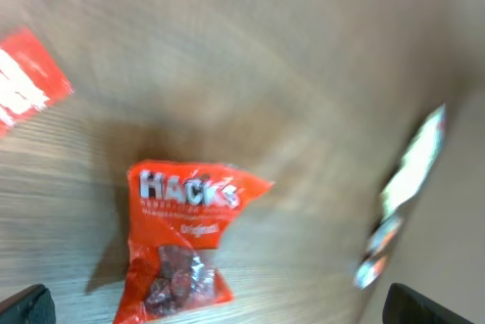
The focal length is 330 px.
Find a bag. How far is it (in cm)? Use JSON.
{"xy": [183, 240], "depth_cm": 23.6}
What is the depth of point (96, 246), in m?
0.248
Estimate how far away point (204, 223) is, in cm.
24.0
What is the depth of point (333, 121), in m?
0.416
